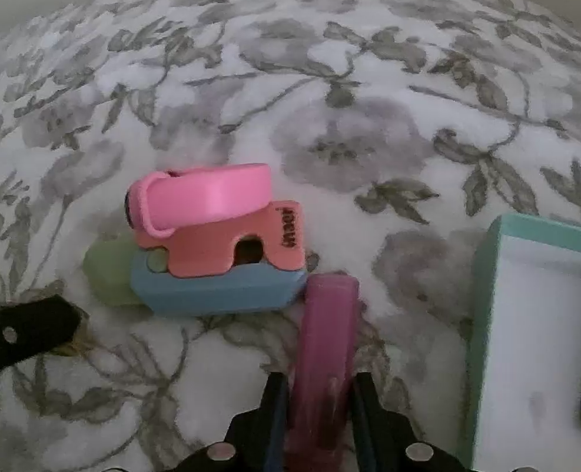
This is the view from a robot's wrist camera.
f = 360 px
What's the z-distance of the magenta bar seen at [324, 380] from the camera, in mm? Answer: Its depth is about 111 mm.
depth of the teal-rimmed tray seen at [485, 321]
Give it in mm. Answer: I'd estimate 102 mm.
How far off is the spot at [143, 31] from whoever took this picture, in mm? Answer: Roughly 280 mm.
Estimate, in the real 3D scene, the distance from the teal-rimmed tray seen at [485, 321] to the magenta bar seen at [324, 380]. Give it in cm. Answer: 5.7 cm or so.
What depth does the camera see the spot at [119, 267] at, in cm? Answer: Looks like 14.2 cm.
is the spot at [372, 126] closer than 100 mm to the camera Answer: no
